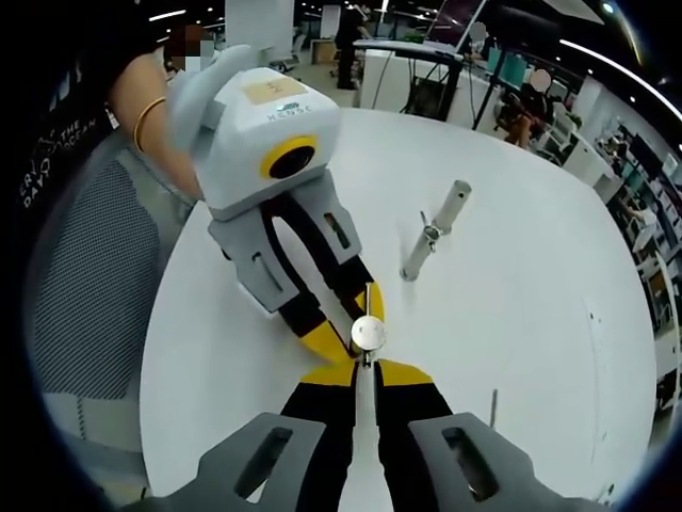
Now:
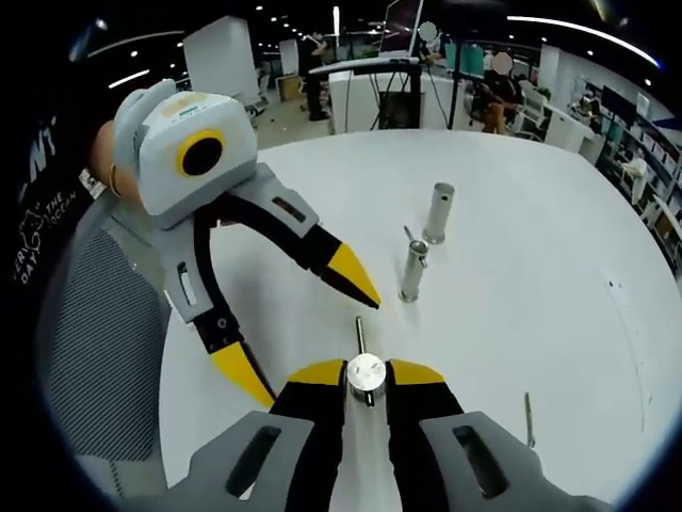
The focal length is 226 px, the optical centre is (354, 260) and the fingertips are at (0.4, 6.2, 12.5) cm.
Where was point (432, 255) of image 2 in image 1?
[440, 243]
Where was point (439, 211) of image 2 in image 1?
[453, 205]
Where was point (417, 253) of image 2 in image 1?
[429, 238]
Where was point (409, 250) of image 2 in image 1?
[422, 233]
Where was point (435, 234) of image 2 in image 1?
[443, 225]
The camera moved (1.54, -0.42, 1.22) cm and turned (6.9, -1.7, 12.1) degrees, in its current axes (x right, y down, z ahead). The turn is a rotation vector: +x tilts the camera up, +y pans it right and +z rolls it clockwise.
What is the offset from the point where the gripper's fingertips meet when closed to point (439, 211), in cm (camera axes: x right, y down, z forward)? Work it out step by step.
Same point in image 1: (453, 205)
Lens distortion: small
Corrected for the turn = (453, 205) rotated by (-6.9, 1.7, -12.1) degrees = (447, 213)
Disparity in x = 447 − 439 = 8 px, too small to triangulate
Estimated depth ≈ 20.0 cm
Right of the camera ≈ 8.0 cm
Down from the camera ≈ -4.7 cm
From the fingertips = (right, down, depth) − fingertips = (8.0, -4.7, 20.0) − (0.4, 6.2, 12.5) = (7.6, -10.9, 7.5) cm
Between the fingers? no
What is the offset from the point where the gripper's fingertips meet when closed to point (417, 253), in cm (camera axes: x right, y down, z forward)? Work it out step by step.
Same point in image 1: (429, 238)
Lens distortion: too large to triangulate
Estimated depth ≈ 14.5 cm
Right of the camera = (x − centre x) × depth ÷ focal length = (417 − 354) × 14.5 ÷ 226 = 4.0 cm
Down from the camera = (y − centre y) × depth ÷ focal length = (253 − 260) × 14.5 ÷ 226 = -0.4 cm
From the fingertips = (right, down, depth) − fingertips = (4.0, -0.4, 14.5) − (0.4, 6.2, 12.5) = (3.6, -6.6, 2.0) cm
Between the fingers? no
